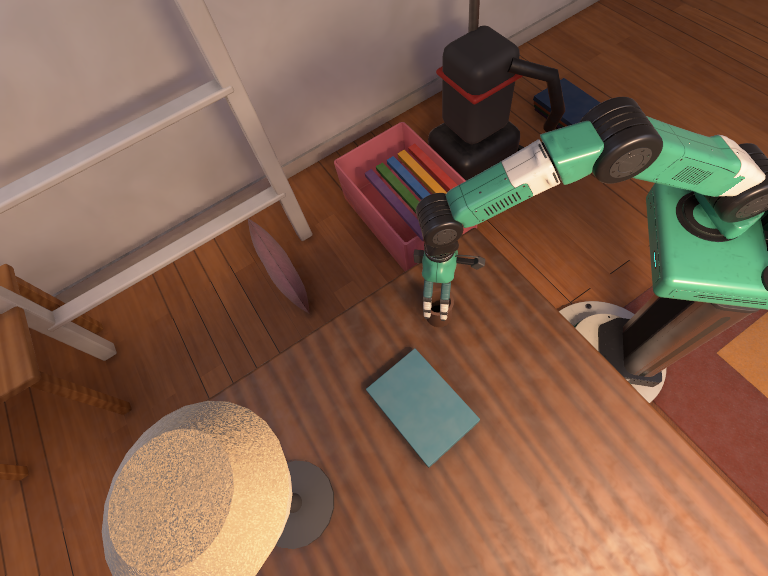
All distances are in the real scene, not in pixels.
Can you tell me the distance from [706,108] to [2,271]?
11.179 ft

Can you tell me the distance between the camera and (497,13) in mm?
2478

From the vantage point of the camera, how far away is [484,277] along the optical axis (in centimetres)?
119.6

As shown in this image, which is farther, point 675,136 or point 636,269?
point 636,269

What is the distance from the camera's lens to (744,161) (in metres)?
0.745

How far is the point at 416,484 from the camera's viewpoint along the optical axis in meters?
0.980

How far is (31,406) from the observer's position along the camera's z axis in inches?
79.23

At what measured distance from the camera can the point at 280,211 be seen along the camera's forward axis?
7.769 ft

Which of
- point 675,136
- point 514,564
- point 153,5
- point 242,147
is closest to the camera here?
point 675,136

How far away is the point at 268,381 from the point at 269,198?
3.393 feet

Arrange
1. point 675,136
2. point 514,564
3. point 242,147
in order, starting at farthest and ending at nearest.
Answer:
point 242,147 → point 514,564 → point 675,136

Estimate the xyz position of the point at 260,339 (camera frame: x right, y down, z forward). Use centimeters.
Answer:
(-57.8, 24.1, 203.1)

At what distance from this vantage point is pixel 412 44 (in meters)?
2.302

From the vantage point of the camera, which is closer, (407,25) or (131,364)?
(131,364)

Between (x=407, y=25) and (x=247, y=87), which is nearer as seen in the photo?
(x=247, y=87)

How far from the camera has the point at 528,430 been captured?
1.004m

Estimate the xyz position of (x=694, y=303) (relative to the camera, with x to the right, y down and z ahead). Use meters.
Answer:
(0.846, 0.042, 1.182)

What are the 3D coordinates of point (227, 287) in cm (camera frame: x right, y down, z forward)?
(-78.8, -0.3, 218.4)

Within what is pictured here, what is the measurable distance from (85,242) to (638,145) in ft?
7.553

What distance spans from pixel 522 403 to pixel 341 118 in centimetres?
190.9

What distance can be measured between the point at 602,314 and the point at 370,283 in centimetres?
101.7

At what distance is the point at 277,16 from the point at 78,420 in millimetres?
1970

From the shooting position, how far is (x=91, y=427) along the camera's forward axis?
1932 mm
